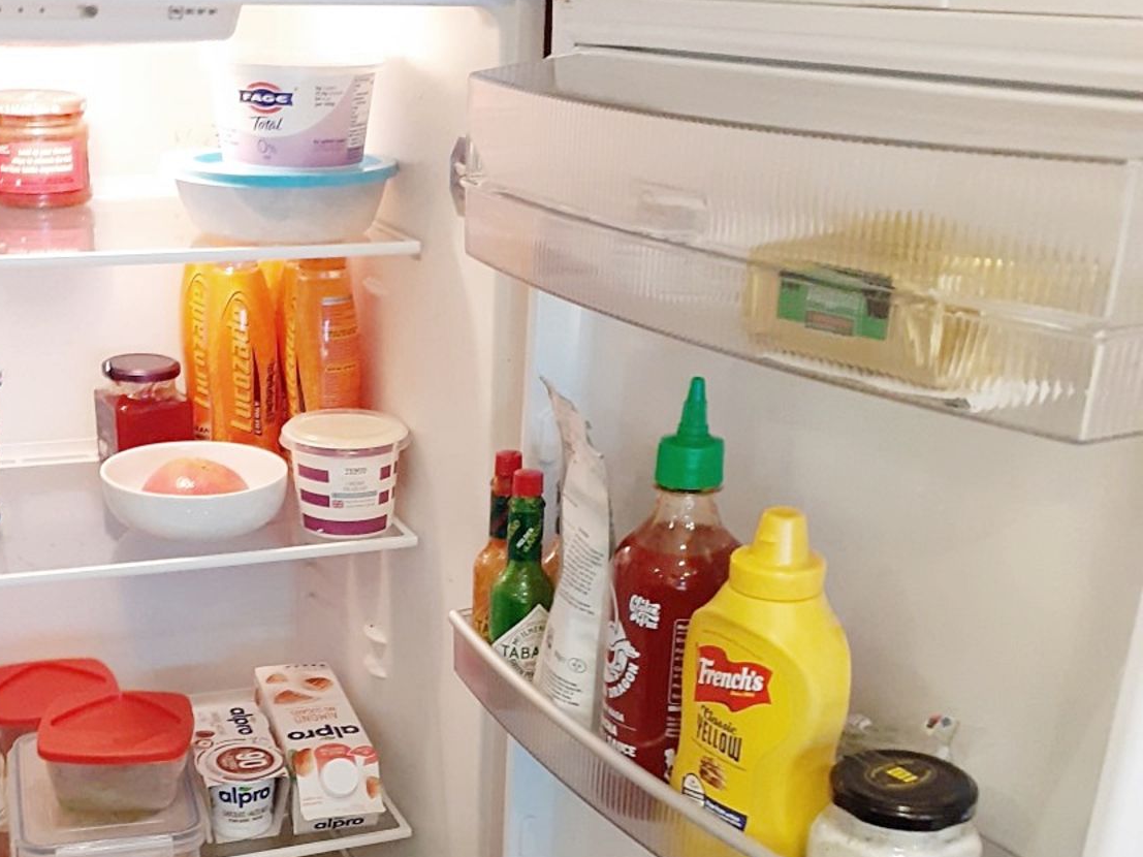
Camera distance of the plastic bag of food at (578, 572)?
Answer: 46.9 in.
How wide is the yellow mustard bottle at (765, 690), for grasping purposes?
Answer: 3.1 in.
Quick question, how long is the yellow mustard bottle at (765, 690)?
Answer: 6.4 in.
